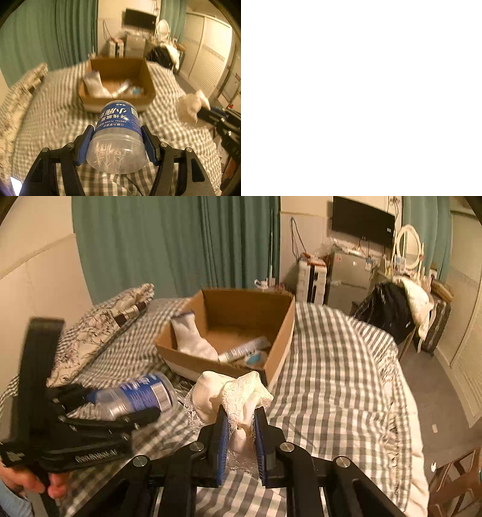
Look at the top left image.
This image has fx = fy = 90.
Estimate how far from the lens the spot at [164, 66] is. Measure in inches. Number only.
41.9
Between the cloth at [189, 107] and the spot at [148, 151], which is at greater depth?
cloth at [189, 107]
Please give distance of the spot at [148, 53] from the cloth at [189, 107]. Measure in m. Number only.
1.293
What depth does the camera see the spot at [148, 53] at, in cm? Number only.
113.4
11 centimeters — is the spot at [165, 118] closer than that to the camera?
No.
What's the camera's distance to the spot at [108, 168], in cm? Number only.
7.5
